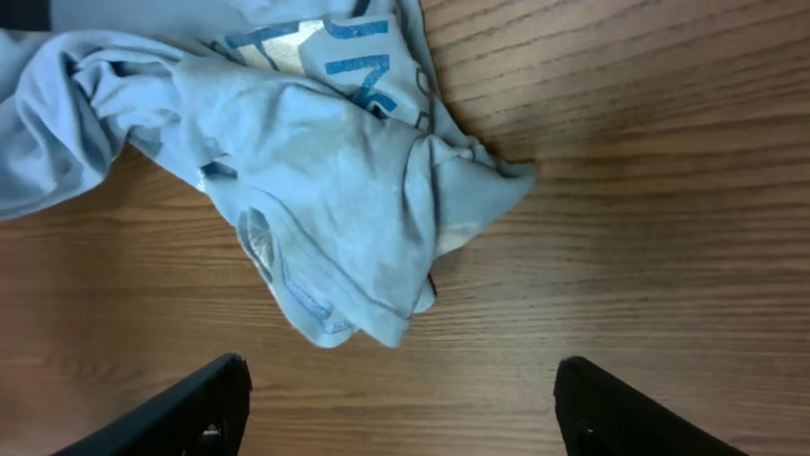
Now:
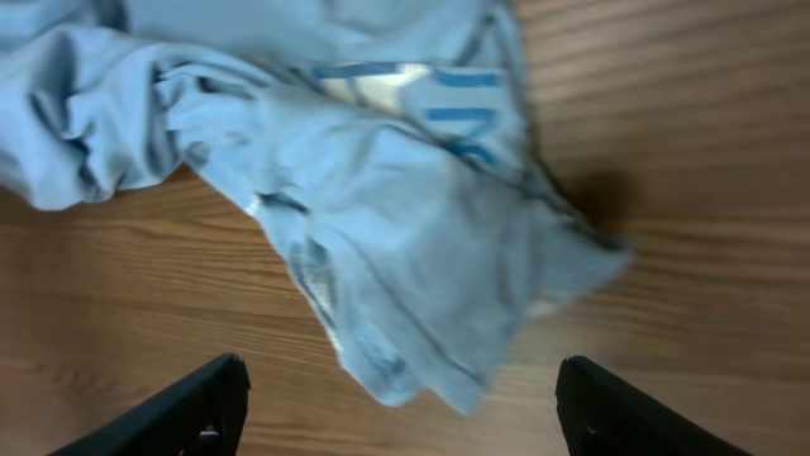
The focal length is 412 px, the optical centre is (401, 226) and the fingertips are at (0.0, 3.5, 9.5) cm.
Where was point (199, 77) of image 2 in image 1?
[112, 62]
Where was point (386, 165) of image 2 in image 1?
[294, 122]
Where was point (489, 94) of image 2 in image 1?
[379, 40]
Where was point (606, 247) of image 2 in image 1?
[504, 176]
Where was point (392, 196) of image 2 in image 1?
[303, 151]
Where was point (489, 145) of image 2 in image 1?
[385, 90]
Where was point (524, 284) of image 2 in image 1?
[429, 219]
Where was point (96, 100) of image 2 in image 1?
[18, 102]
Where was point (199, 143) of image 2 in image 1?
[137, 127]
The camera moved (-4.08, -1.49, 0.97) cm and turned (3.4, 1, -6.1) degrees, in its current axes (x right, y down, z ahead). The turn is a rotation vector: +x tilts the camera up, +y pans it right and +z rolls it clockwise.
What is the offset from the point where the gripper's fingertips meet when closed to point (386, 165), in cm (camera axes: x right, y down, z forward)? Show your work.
In image 1: (294, 122)
Lens distortion: small
Without the rotation = (294, 122) rotated by (-3.4, -1, 6.1) degrees = (298, 136)
Parallax in x = 298 − 386 = -88 px
Pixels from centre = 298 − 401 = -103 px
Depth = (focal length × move right − pixels from centre × move ahead) / parallax = (412 × (-4.08) − (-103) × 0.97) / (-88) = (-1680.96 − (-99.91)) / (-88) = -1581.05 / (-88) = 18.0 cm
Right of the camera = (x − centre x) × depth / focal length = (386 − 401) × 18.0 / 412 = -0.7 cm
Down from the camera = (y − centre y) × depth / focal length = (165 − 226) × 18.0 / 412 = -2.7 cm
From the fingertips = (right, down, depth) − fingertips = (-0.7, -2.7, 18.0) − (0.0, 3.5, 9.5) = (-0.7, -6.2, 8.5) cm
If I closed now, would that point be between the fingertips? no
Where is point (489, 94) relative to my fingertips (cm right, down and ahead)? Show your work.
In image 1: (379, 40)
Lens distortion: small
Without the rotation = (379, 40) rotated by (-3.4, -1, 6.1) degrees = (391, 67)
Parallax in x = 391 − 489 = -98 px
Pixels from centre = 391 − 401 = -10 px
Depth = (focal length × move right − pixels from centre × move ahead) / parallax = (412 × (-4.08) − (-10) × 0.97) / (-98) = (-1680.96 − (-9.7)) / (-98) = -1671.26 / (-98) = 17.1 cm
Right of the camera = (x − centre x) × depth / focal length = (489 − 401) × 17.1 / 412 = 3.7 cm
Down from the camera = (y − centre y) × depth / focal length = (94 − 226) × 17.1 / 412 = -5.5 cm
From the fingertips = (right, down, depth) − fingertips = (3.7, -5.5, 17.1) − (0.0, 3.5, 9.5) = (3.7, -9.0, 7.6) cm
If I closed now, would that point be between the fingertips? no
